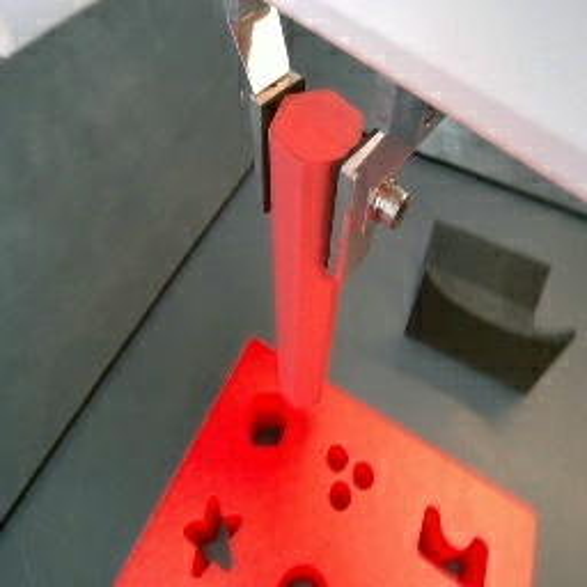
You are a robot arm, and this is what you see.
[request] Depth reading at point (445, 358)?
[reply] 35.0 centimetres
[request] Given point (221, 26) and point (138, 85), return the one farther from the camera.
[reply] point (221, 26)
[request] Pick the farther one: point (244, 235) or point (63, 404).
[reply] point (244, 235)
